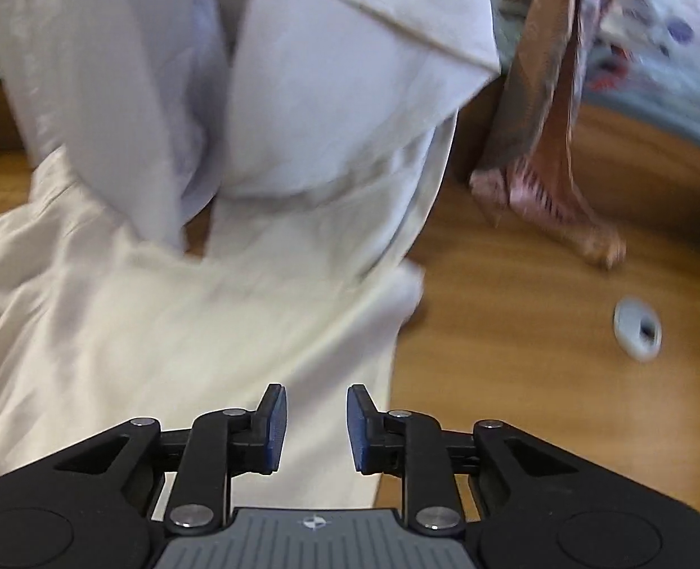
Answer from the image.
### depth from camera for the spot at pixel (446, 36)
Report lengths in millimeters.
Approx. 264 millimeters

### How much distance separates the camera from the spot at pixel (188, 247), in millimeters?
Approx. 389 millimeters

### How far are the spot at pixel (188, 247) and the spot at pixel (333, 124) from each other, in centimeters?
Approx. 18.1 centimeters

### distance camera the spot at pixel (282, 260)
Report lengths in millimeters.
Approx. 374 millimeters

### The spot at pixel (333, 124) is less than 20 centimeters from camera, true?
No

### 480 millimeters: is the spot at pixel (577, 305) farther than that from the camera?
No

